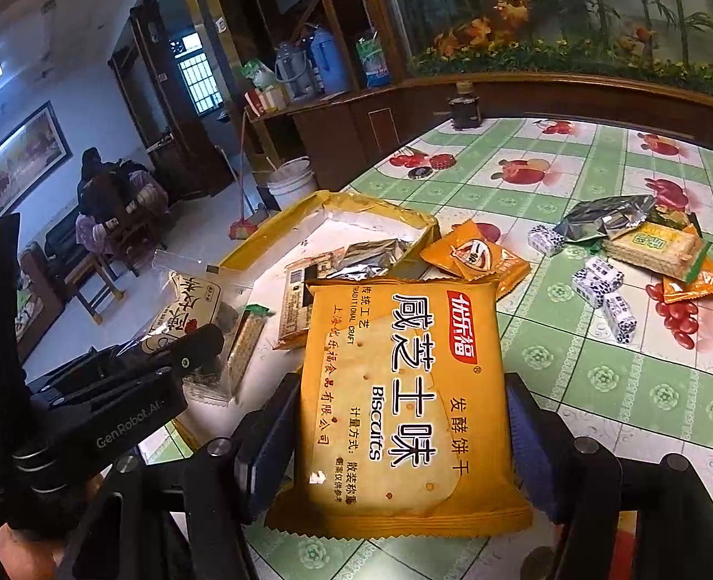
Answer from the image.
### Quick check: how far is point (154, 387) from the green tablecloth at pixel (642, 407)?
Around 26.5 centimetres.

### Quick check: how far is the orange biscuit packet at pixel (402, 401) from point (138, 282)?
Around 313.2 centimetres.

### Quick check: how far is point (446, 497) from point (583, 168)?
Around 45.8 centimetres.

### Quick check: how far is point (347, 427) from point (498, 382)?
Around 4.9 centimetres.

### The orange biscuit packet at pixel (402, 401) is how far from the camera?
10.0 centimetres.

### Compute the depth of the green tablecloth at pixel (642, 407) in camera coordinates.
Around 15.3 centimetres.

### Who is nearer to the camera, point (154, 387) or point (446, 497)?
Point (446, 497), I think.

